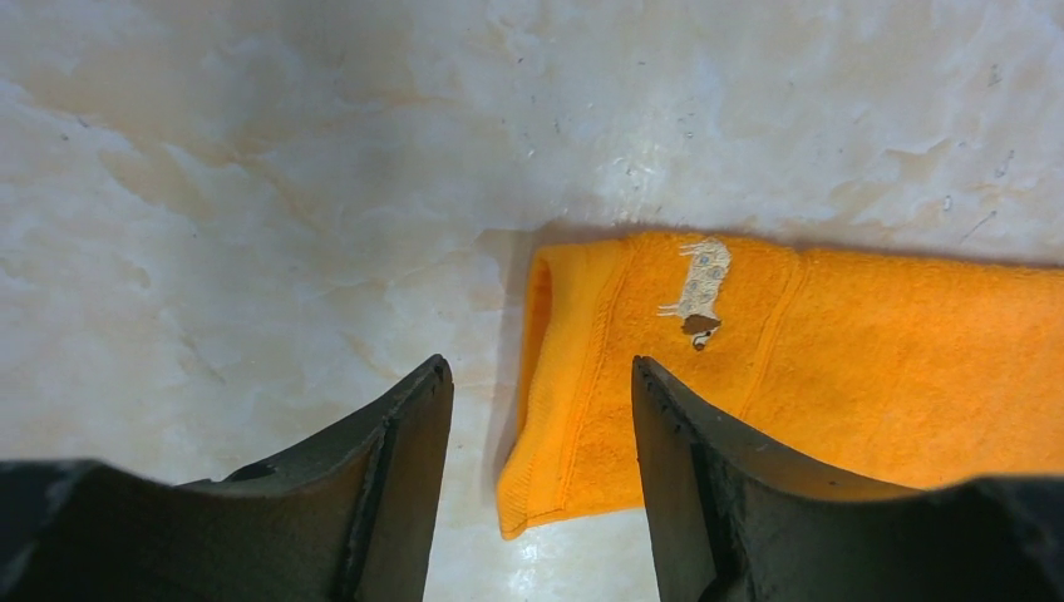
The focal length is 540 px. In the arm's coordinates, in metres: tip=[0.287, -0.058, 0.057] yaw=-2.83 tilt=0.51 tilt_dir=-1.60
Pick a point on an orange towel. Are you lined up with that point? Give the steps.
Orange towel: pixel (885, 358)
Where the gripper would land: (516, 306)
Error right in the picture ~ 0.159 m
Error up in the picture ~ -0.034 m
Picture right, in the arm's axes = (cos(yaw), sin(yaw)) = (cos(-2.83), sin(-2.83)) = (-0.952, -0.307)
Picture up, in the arm's axes = (-sin(yaw), cos(yaw)) = (0.307, -0.952)
Move = error right * picture right + error up * picture up = 0.159 * (-0.952, -0.307) + (-0.034) * (0.307, -0.952) = (-0.162, -0.016) m
Goal = tip + move = (0.287, -0.058) + (-0.162, -0.016) = (0.125, -0.074) m
Distance to move = sqrt((-0.162)**2 + (-0.016)**2) = 0.163 m
Lined up (within 0.02 m)? 0.163 >= 0.02, so no
